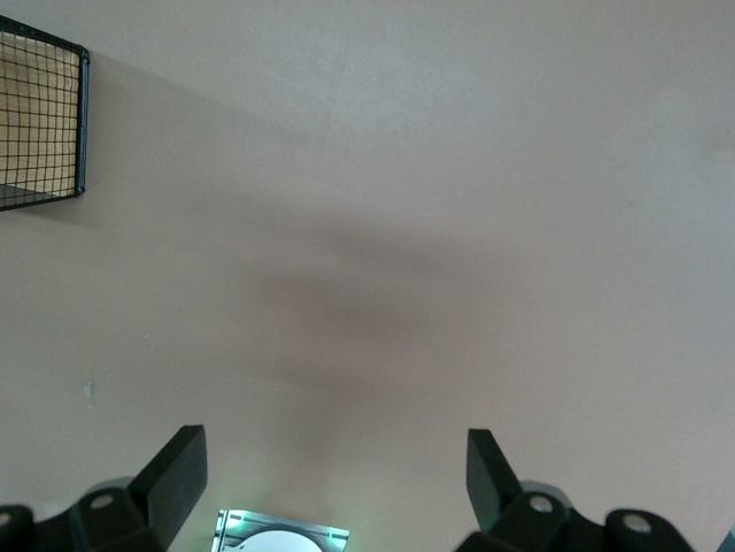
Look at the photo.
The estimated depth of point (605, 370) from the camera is 60 cm.
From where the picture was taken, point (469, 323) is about 57 cm away.
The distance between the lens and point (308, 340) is 57 cm.
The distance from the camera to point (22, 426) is 60 cm.
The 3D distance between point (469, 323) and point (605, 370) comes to 21 cm.
